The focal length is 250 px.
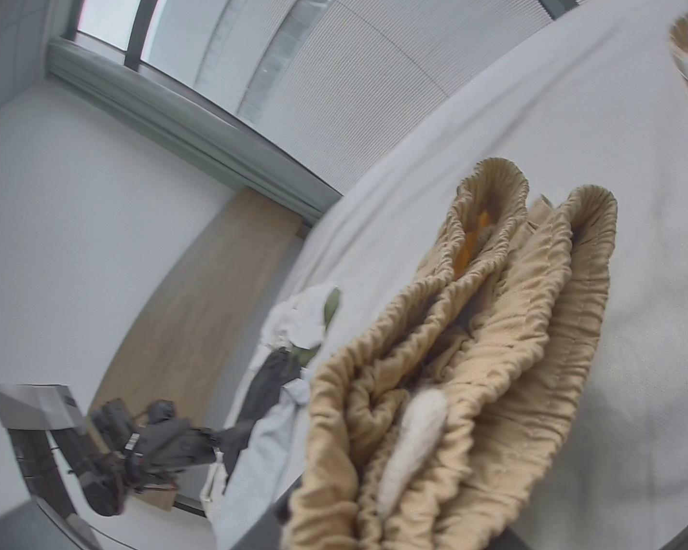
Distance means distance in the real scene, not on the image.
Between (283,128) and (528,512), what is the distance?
1.53 meters

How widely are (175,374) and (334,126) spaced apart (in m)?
1.27

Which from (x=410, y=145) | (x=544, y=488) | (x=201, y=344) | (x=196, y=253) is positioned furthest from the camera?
(x=196, y=253)

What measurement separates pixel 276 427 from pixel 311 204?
1.19 metres

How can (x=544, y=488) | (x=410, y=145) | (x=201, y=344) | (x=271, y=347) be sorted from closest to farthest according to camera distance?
(x=544, y=488) < (x=271, y=347) < (x=410, y=145) < (x=201, y=344)

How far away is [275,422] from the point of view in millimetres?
388

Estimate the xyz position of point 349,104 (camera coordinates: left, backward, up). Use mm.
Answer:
(-4, -1061, 795)

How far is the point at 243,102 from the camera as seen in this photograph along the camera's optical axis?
3.857ft

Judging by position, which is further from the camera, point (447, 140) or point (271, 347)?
point (271, 347)

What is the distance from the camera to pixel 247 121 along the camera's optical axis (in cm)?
125.3

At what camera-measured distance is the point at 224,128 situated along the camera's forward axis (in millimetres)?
1135

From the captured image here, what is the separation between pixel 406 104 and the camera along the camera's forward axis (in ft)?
3.21

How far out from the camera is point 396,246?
1.336 ft

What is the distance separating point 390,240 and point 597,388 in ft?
1.25

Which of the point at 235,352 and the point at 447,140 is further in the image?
the point at 235,352

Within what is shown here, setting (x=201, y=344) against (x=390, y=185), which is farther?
(x=201, y=344)

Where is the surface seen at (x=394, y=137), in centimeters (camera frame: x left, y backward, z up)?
(-22.2, -110.0, 65.8)

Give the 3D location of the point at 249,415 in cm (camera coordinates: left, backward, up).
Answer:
(21.0, -47.0, -29.2)

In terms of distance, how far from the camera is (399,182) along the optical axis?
1.935ft

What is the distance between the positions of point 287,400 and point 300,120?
4.197 ft

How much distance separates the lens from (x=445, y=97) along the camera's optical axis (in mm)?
897

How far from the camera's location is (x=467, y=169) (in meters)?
0.34

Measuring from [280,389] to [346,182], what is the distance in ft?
3.86
